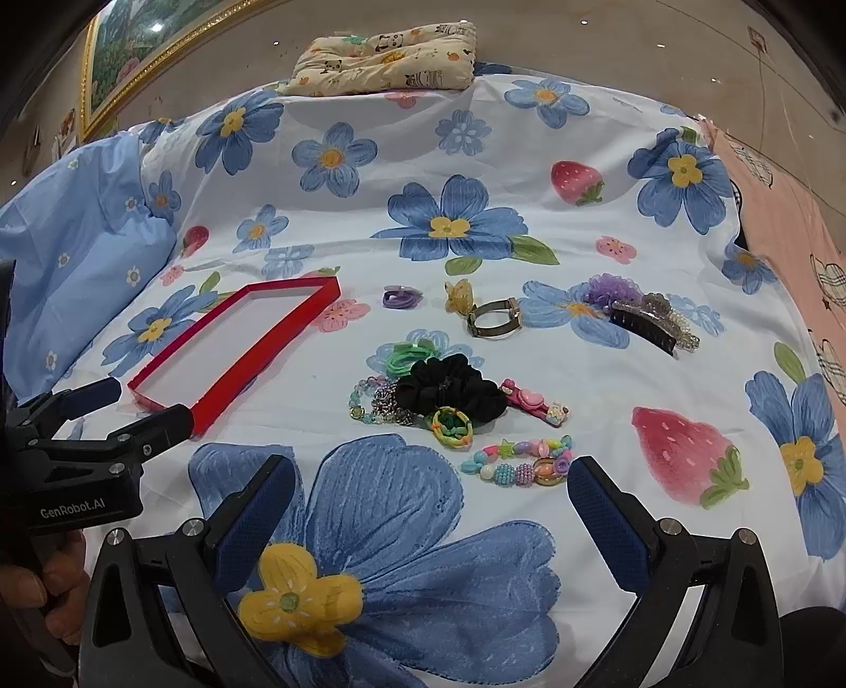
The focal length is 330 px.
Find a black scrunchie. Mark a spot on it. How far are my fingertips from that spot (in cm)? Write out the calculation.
Where the fingertips would meet: at (432, 453), depth ≈ 12.9 cm
Black scrunchie: at (436, 383), depth ≈ 25.9 cm
Forward = object depth - fingertip depth = 25.9 - 12.9 = 13.0 cm
Right of the fingertips ≈ 0.4 cm
Down from the fingertips ≈ -2.0 cm
Total distance = √(forward² + right² + down²) = √(13.0² + 0.4² + (-2.0)²) = 13.2 cm
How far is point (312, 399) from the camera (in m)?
0.282
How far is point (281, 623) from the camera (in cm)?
12.0
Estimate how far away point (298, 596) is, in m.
0.135
